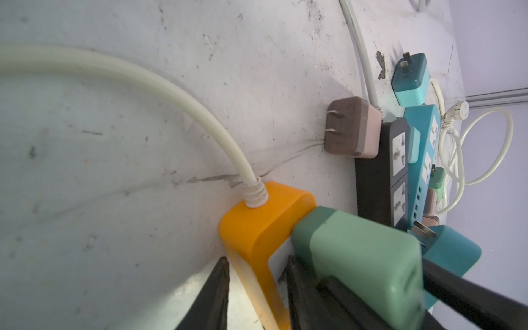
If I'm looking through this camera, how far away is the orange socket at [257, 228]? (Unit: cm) 8.6
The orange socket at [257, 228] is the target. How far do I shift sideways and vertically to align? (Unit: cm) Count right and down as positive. (0.0, -2.3)
